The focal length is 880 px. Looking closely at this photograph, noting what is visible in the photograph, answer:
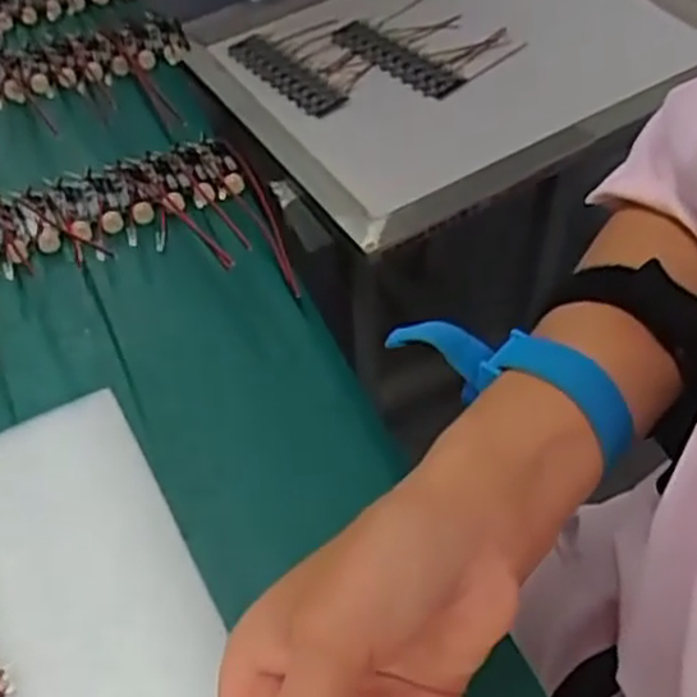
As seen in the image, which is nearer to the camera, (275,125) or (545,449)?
(545,449)

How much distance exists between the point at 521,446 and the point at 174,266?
0.703 ft

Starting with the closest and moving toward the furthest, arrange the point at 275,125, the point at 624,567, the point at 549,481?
1. the point at 549,481
2. the point at 624,567
3. the point at 275,125

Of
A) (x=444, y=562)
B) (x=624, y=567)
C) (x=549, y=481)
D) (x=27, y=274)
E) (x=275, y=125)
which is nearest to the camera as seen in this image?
(x=444, y=562)

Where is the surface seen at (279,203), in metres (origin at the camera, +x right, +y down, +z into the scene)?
(-0.067, -0.138, 0.838)

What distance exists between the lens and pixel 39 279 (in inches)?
16.19

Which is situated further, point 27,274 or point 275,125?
point 275,125

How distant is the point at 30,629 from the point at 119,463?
2.69 inches

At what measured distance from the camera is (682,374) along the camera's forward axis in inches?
12.12

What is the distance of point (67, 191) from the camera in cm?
44.2

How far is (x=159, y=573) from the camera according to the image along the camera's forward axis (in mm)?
304

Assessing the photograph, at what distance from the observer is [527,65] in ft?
3.148

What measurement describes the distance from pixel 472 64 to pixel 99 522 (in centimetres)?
76.5

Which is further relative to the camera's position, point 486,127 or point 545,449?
point 486,127

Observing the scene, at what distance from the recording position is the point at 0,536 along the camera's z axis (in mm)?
315

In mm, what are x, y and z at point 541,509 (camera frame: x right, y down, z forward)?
(56, 47, 261)

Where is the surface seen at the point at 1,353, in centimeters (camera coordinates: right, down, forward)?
(-15.4, 0.2, 38.4)

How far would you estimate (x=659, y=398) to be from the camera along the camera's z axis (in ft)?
1.013

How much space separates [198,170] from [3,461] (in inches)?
7.25

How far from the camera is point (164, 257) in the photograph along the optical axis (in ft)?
1.379

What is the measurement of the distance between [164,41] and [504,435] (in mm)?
374

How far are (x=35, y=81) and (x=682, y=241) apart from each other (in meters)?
0.366

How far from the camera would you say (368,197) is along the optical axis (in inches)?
34.91
